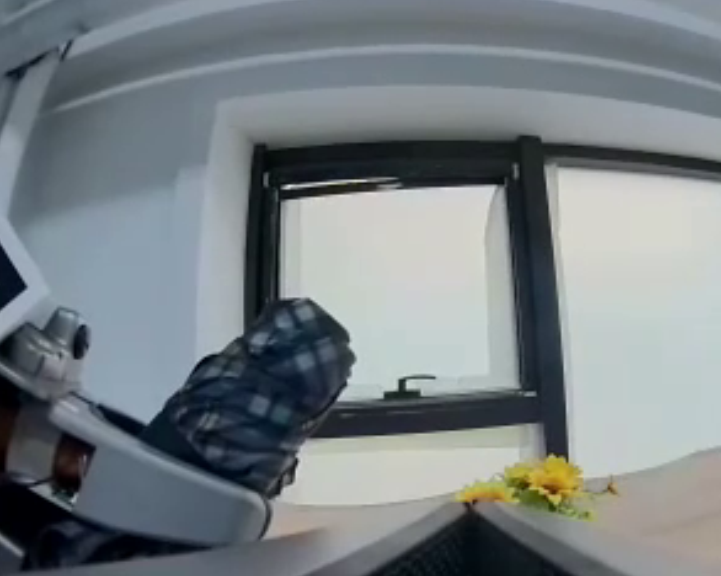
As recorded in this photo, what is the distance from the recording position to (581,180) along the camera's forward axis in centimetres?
117.4

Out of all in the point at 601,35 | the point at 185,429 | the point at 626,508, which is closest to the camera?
the point at 185,429

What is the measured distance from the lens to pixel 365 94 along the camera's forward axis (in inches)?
39.42

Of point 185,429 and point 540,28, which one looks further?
point 540,28

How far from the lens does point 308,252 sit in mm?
1293

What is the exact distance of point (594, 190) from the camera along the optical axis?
1158mm

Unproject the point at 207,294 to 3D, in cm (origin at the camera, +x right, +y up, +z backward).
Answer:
(-38.8, -1.2, -96.3)

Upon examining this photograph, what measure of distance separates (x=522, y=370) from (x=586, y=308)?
0.328 meters

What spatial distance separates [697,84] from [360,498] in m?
1.782

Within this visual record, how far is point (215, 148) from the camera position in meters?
1.019

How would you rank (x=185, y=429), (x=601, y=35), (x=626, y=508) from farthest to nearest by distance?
(x=601, y=35)
(x=626, y=508)
(x=185, y=429)

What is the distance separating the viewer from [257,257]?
1209 mm

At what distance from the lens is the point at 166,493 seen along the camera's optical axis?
137 millimetres

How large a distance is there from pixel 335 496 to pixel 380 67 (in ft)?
4.230

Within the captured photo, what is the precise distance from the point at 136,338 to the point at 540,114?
1.291 m

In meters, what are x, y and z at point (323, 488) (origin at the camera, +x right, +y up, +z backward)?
(-0.143, -0.636, -1.127)

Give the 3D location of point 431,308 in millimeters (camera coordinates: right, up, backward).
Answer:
(227, -67, -1185)

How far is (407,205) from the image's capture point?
4.108 ft

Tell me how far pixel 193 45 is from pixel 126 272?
2.405 ft

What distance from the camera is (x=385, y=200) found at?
1.268m

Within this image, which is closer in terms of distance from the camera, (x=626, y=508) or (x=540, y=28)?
(x=626, y=508)

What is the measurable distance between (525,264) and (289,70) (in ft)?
2.989
